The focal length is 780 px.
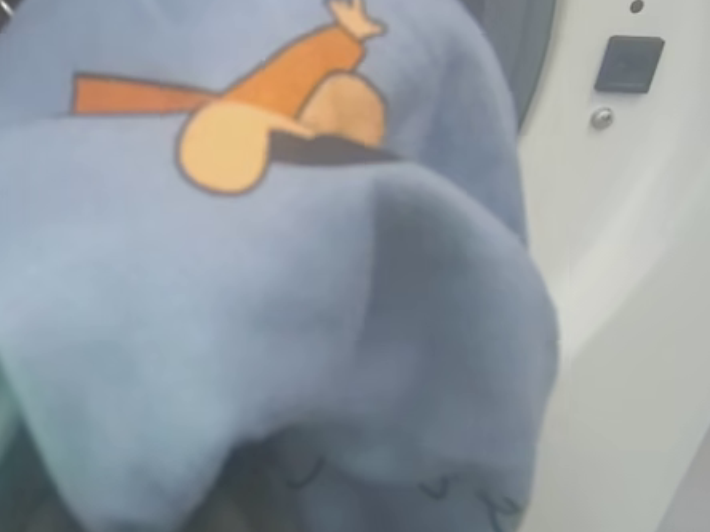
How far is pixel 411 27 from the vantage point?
3.38 inches

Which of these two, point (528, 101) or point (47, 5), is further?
point (528, 101)

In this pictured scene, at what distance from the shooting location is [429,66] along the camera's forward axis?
8.8cm

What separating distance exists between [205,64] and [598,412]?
1.176ft

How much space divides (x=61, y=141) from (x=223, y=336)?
22mm

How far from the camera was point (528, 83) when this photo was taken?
0.317 m

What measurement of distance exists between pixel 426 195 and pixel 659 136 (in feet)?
0.960

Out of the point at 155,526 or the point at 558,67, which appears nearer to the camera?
the point at 155,526

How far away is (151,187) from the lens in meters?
0.064

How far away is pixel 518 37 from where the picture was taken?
1.002ft

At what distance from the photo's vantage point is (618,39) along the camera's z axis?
320mm

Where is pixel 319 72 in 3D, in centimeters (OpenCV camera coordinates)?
(-0.3, -1.9, 7.6)

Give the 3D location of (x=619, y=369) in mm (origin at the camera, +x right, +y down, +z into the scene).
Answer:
(116, 47, 386)

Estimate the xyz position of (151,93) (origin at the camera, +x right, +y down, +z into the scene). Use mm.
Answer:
(-19, -16, 72)

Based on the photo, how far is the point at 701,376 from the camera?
15.83 inches

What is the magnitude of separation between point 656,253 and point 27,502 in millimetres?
330

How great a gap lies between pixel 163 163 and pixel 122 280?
0.037 ft

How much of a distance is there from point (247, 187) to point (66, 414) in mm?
24

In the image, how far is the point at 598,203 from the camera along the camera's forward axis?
355 mm

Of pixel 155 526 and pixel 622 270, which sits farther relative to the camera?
pixel 622 270

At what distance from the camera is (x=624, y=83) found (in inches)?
13.00
